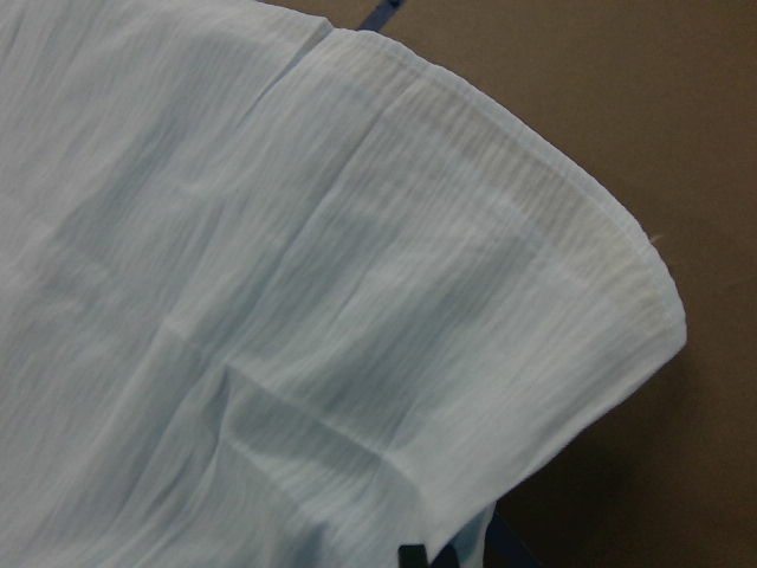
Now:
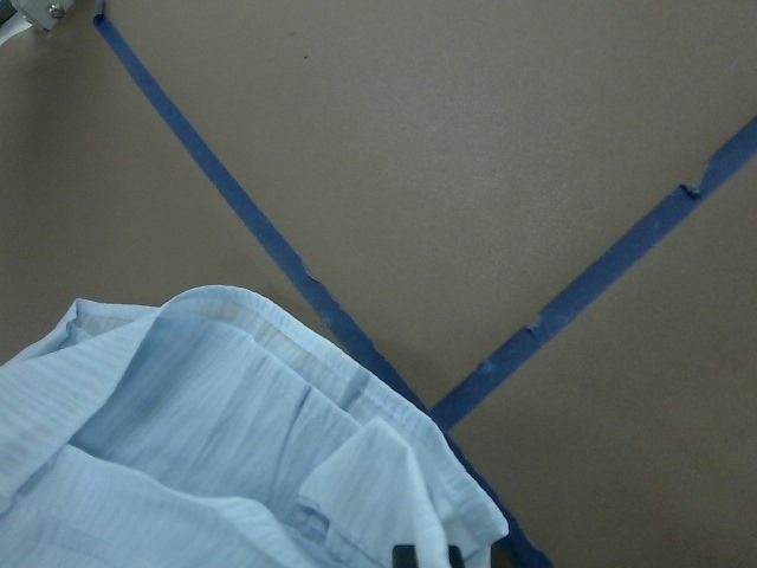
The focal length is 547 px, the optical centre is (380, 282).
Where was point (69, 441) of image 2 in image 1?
out of view
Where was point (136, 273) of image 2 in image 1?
out of view
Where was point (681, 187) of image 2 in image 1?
out of view
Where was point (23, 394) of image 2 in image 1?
out of view
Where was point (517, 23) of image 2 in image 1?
out of view
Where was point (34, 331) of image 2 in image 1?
out of view
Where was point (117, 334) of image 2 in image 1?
out of view
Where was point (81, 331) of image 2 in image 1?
out of view
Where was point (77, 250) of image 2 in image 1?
out of view
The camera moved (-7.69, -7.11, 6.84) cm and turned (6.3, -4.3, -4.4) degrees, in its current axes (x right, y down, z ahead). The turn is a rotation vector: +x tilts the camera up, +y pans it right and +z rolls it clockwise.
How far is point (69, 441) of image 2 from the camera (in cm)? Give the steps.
Match in image 1: out of view, so can't triangulate
Depth by eye ≈ 20.6 cm
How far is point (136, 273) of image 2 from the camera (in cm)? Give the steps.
Match in image 1: out of view, so can't triangulate
Depth by eye ≈ 27.4 cm
